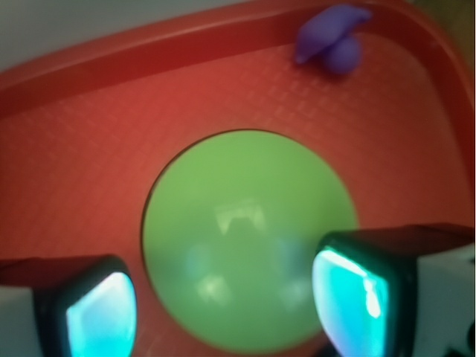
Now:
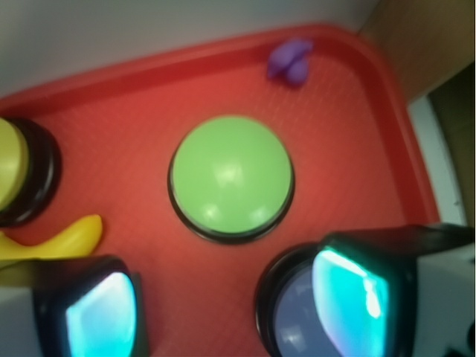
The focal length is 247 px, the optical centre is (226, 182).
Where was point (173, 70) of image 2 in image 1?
[150, 54]
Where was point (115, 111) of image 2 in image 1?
[64, 122]
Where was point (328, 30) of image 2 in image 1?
out of view
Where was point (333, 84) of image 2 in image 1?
[391, 74]
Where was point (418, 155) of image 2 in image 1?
out of view
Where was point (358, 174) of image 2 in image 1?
[433, 211]
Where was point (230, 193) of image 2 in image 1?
[252, 276]
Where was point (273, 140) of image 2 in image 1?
[325, 173]
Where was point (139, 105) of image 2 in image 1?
[99, 112]
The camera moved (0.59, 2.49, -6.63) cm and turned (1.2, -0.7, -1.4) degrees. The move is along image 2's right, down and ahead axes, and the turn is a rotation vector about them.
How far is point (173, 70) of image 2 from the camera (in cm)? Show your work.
In image 1: (150, 54)
Lens distortion: small
Corrected for the turn = (150, 54) rotated by (-1.2, 0.7, 1.4) degrees = (157, 59)
Disparity in x = 157 − 173 = -16 px
Pixels from centre = 157 − 226 = -69 px
Depth = (focal length × move right − pixels from centre × move ahead) ÷ disparity = (247 × 0.59 − (-69) × (-6.63)) ÷ (-16) = (145.73 − 457.47) ÷ (-16) = -311.74 ÷ (-16) = 19.5 cm
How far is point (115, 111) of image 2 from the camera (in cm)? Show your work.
In image 1: (64, 122)
Lens distortion: too large to triangulate
Depth ≈ 18.8 cm
